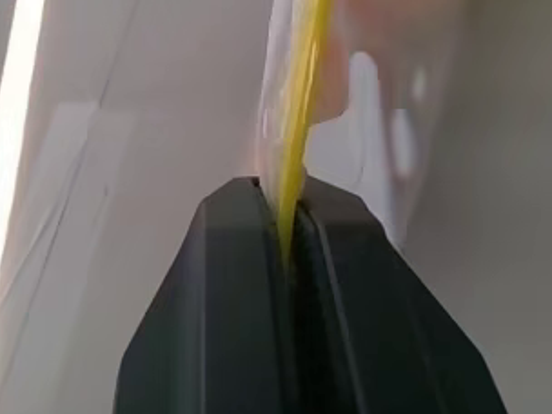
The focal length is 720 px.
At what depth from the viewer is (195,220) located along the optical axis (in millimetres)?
79

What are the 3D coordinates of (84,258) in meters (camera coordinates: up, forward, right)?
(-0.021, 0.281, -0.076)

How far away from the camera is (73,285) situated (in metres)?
0.279

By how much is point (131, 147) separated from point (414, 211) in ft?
0.429

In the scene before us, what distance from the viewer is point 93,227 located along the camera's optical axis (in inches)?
11.22

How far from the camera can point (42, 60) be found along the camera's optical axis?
0.355m

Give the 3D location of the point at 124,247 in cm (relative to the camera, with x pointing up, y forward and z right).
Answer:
(-1.6, 27.2, -5.8)

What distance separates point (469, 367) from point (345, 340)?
1.1 cm

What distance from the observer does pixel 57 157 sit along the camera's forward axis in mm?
317

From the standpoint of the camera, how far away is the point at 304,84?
81mm

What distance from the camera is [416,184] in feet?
0.685

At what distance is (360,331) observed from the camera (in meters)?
0.066

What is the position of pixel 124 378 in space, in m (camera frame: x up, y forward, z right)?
(-0.016, 0.066, -0.014)

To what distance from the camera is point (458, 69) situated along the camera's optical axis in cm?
21.6
